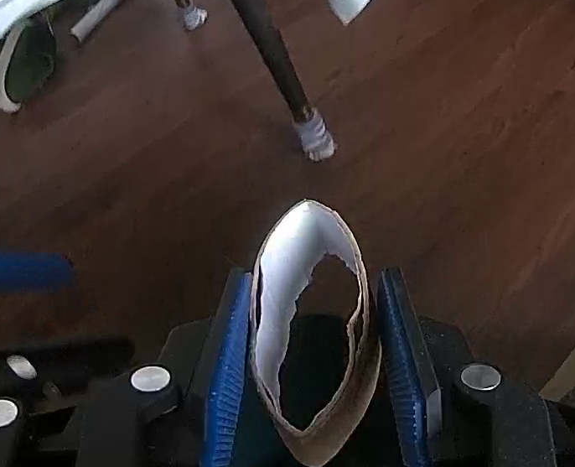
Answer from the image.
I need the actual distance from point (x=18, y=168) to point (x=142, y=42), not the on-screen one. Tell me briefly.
approx 16.7 in
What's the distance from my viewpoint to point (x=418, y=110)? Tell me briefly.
Somewhere near 33.1 in.
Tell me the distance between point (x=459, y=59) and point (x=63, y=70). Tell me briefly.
Straight line: 35.7 in.
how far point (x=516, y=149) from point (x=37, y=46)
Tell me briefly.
I'd say 41.9 in.
